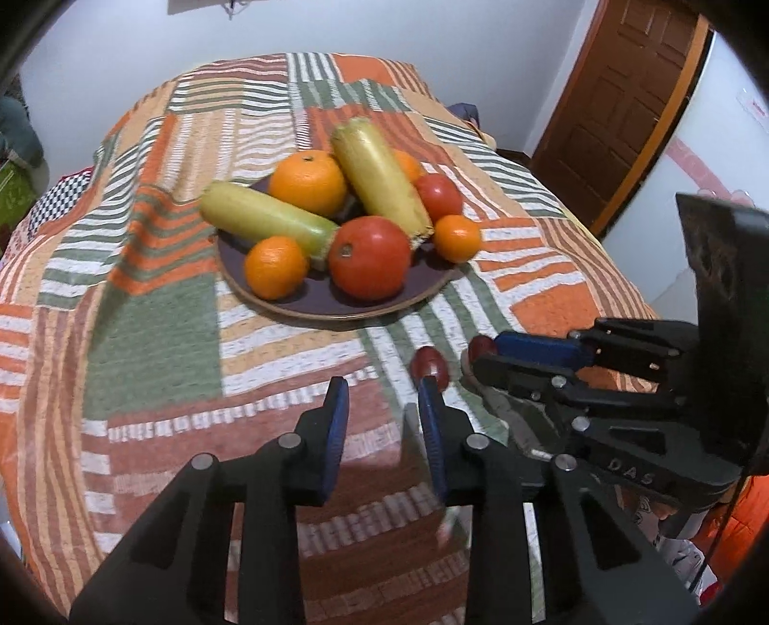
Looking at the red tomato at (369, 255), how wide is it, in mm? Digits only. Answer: 46
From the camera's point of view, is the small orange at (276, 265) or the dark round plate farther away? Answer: dark round plate
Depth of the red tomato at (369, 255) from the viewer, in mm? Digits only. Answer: 156
